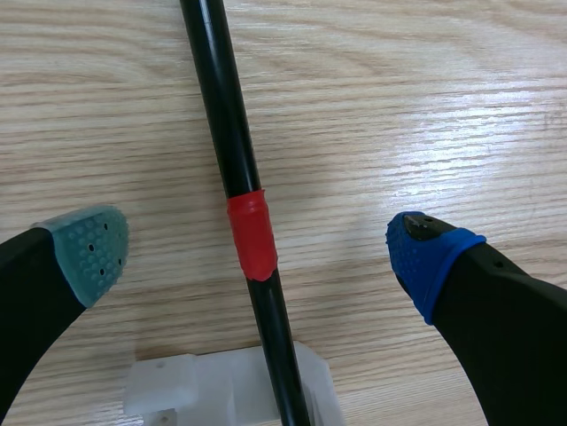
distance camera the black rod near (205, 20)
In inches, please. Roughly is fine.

The camera is 4 in from the black rod near (205, 20).

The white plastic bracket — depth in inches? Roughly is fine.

About 6 in from the camera.

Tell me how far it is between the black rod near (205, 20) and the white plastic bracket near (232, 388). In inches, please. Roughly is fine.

I'd say 6 in.

